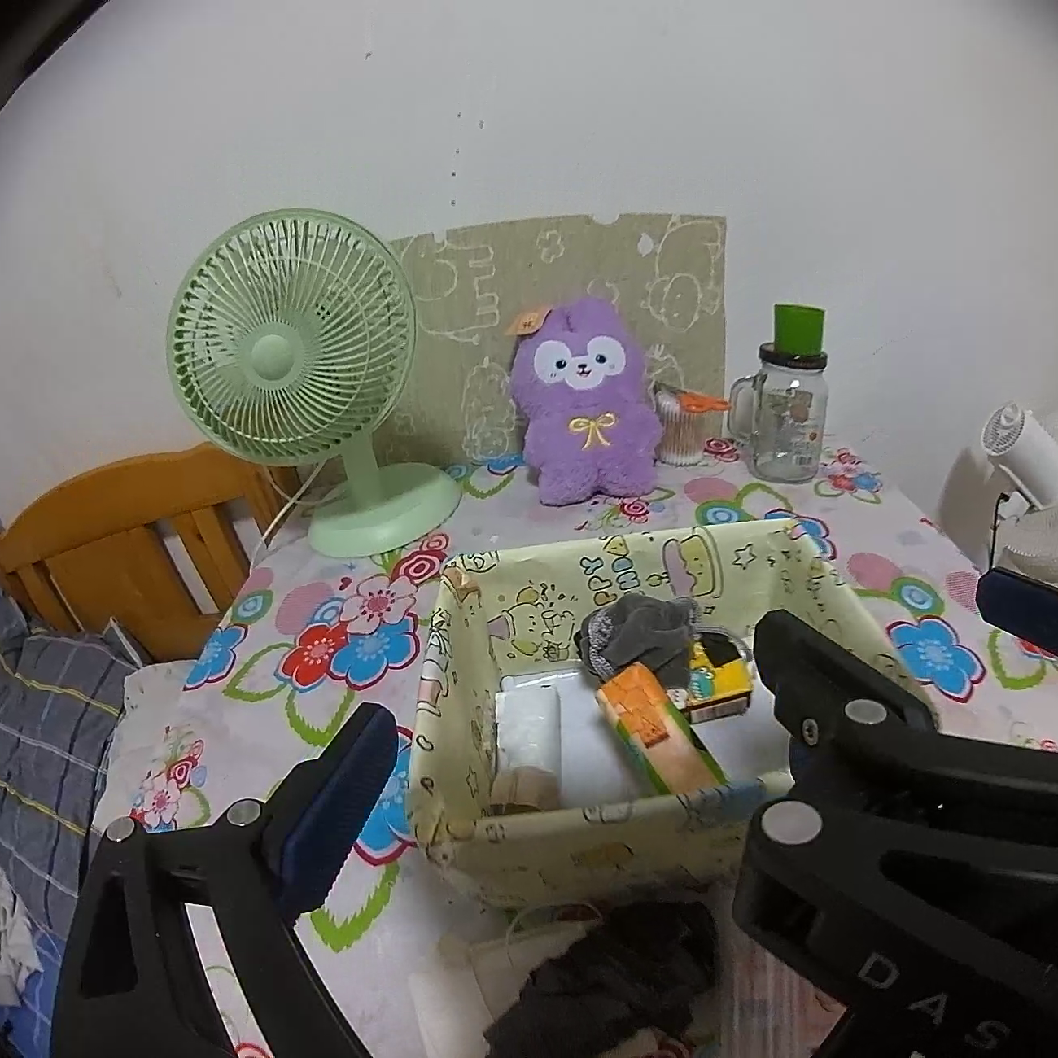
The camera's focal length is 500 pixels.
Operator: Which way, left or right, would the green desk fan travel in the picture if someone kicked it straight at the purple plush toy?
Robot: right
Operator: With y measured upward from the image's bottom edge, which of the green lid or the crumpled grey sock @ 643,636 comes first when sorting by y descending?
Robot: the green lid
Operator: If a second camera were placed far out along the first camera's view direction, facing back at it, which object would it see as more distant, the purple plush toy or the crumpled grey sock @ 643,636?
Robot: the crumpled grey sock
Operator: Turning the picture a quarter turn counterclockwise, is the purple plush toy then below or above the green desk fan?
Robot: above
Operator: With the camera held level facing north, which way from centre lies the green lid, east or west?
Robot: east
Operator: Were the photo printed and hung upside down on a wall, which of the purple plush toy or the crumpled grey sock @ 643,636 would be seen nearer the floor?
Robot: the purple plush toy
